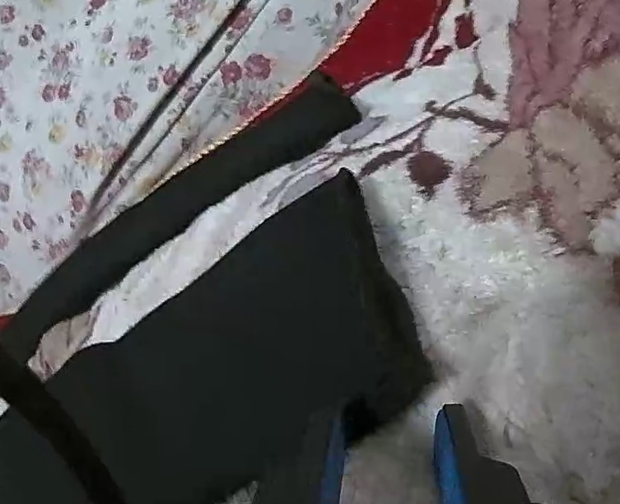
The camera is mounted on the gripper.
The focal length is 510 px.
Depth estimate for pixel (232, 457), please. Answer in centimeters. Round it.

14 cm from the camera.

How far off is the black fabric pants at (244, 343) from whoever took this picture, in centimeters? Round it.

Its depth is about 16 cm.

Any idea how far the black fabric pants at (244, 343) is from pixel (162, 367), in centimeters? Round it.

Best guess: 4 cm.

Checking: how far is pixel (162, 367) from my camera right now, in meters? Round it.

0.18 m from the camera.

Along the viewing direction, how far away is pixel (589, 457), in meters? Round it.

Estimated at 0.09 m.

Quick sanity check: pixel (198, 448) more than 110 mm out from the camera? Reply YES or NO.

YES

